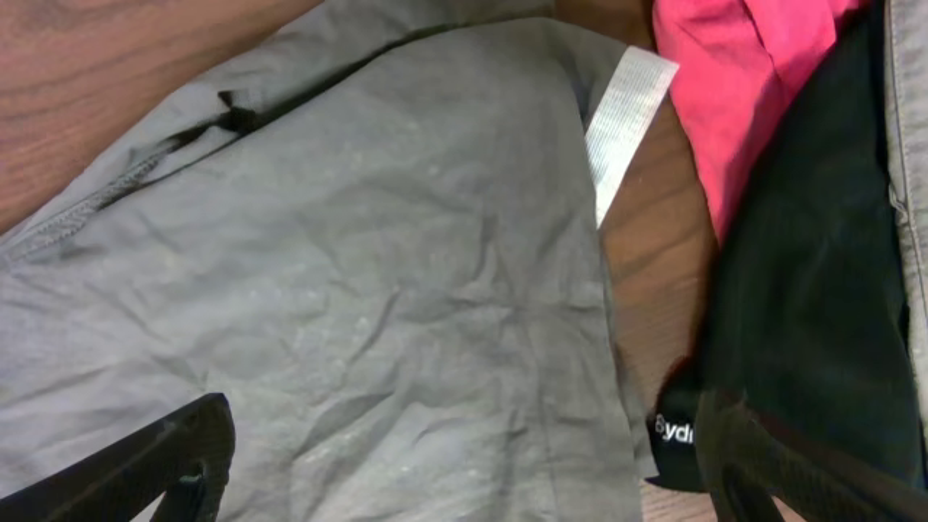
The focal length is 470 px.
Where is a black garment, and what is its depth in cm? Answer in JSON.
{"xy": [804, 354], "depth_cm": 24.0}
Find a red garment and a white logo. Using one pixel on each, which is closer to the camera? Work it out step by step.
Red garment: pixel (748, 45), depth ≈ 22.7 cm
White logo: pixel (674, 432), depth ≈ 25.3 cm
Depths: 22.7 < 25.3
Closer: red garment
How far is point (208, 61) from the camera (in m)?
0.240
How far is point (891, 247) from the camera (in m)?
0.230
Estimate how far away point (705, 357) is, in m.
0.247
